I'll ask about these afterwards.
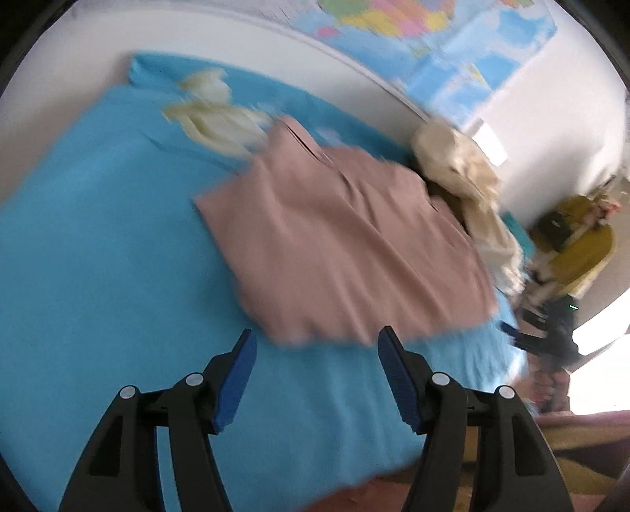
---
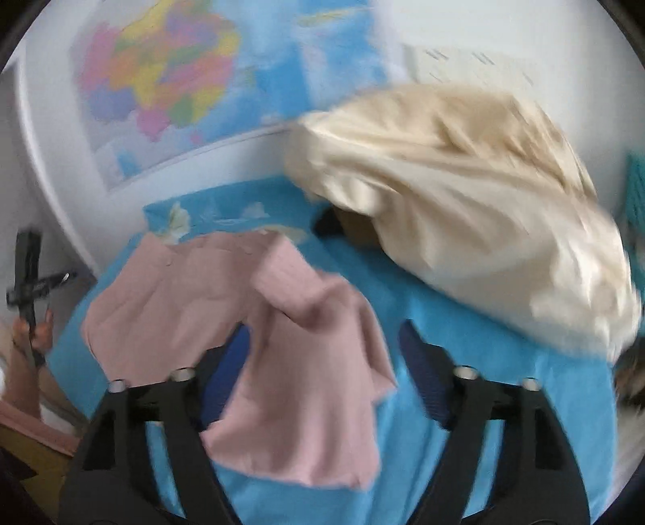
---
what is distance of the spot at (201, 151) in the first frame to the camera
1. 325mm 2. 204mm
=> 2
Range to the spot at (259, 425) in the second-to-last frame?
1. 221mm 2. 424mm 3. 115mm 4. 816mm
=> 3
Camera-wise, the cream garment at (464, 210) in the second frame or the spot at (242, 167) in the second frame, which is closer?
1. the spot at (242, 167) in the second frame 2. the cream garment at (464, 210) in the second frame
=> 2
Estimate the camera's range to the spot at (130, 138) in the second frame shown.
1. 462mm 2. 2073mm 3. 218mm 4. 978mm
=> 1
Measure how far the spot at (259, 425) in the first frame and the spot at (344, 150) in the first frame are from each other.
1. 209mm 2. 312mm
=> 2
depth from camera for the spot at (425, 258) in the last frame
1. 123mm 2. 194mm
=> 2
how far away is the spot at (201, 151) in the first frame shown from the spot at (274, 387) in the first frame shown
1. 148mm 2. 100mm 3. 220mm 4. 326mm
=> 3
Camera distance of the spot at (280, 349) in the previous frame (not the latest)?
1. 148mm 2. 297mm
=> 1
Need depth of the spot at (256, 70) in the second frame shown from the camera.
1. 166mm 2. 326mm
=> 2
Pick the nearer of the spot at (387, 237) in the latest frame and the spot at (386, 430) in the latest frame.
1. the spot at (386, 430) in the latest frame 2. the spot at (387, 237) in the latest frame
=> 1
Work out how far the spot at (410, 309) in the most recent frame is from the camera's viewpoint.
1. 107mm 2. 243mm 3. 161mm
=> 2
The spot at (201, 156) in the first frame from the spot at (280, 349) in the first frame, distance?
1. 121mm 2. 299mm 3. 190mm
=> 3
